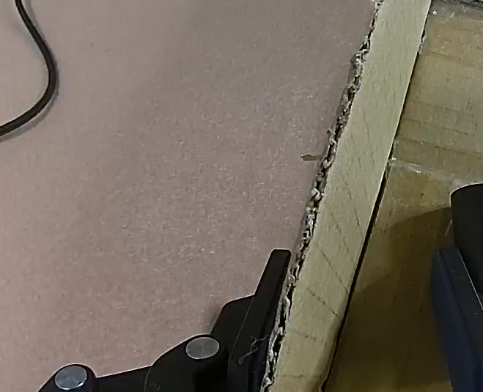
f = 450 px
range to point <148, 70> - 17.5 centimetres
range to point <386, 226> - 12.9 centimetres
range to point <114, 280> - 14.6 centimetres
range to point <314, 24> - 16.8 centimetres
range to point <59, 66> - 18.7 centimetres
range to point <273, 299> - 9.3 centimetres
